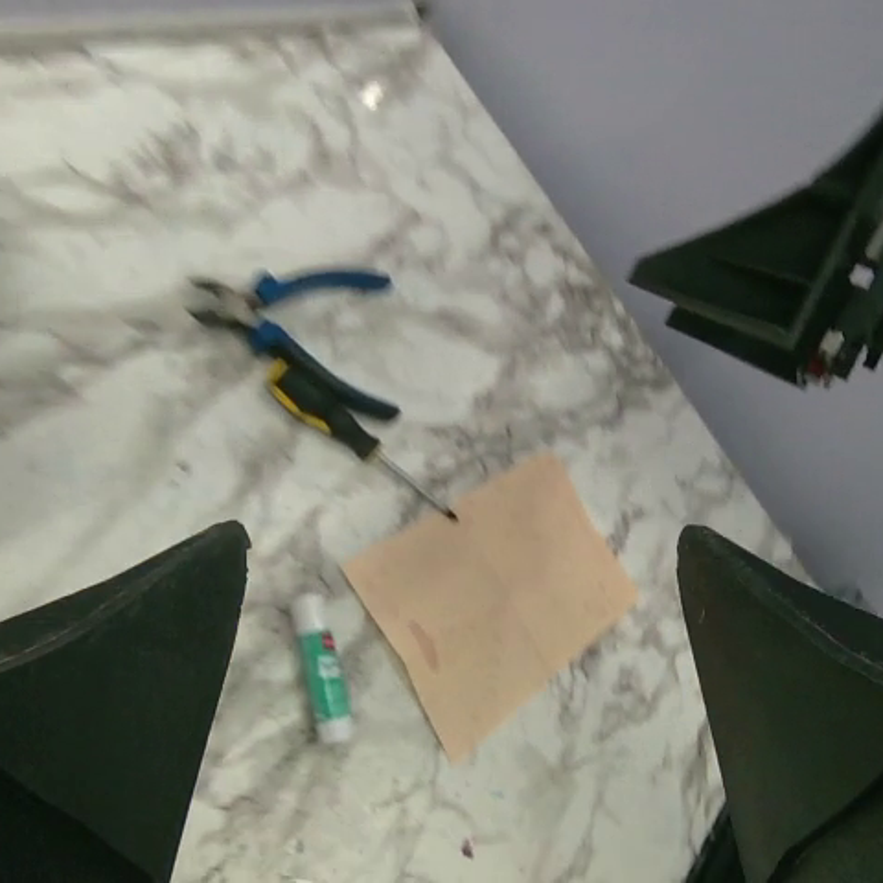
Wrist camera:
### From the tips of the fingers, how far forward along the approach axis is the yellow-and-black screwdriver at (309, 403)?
About 232 mm

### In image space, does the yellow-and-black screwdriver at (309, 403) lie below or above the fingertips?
Above

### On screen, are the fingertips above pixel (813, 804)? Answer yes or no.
Yes

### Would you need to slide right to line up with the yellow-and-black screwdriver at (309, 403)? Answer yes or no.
No

